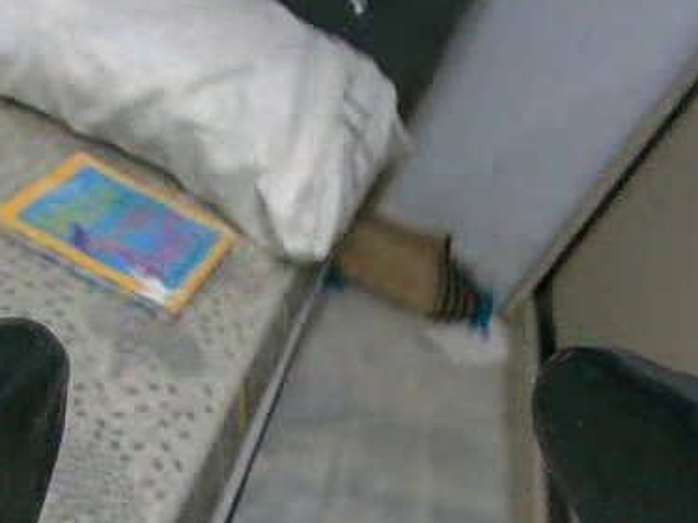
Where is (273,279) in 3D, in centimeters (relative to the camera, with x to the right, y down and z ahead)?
(-7.8, 2.0, 79.8)

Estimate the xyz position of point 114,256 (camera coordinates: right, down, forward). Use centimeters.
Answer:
(-22.0, -0.4, 70.8)

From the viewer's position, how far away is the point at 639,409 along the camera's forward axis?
0.281ft

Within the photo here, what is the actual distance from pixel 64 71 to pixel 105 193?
0.436 feet

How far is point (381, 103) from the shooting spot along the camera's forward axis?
1000 millimetres

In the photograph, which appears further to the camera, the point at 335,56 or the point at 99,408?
the point at 335,56

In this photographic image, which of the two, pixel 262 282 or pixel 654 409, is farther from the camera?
pixel 262 282

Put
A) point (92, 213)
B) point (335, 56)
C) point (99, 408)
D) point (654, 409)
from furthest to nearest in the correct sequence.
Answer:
point (335, 56)
point (92, 213)
point (99, 408)
point (654, 409)

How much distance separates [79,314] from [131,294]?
0.198 feet

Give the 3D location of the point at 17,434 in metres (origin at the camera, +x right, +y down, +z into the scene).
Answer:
(-0.035, 0.019, 0.078)

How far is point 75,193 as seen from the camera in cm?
75.8

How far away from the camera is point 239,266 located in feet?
2.590

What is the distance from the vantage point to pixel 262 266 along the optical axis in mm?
805

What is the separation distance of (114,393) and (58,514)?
122 mm

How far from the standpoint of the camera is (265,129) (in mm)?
797

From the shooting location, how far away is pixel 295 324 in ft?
2.653

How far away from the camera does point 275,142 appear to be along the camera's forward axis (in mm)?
796

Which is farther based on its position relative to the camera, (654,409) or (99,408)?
(99,408)

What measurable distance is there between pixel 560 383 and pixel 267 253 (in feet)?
2.379

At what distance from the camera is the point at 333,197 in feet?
2.721

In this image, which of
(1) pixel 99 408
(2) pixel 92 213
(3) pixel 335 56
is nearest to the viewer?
(1) pixel 99 408

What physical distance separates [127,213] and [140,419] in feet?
0.888

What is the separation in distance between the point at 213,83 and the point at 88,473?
440mm
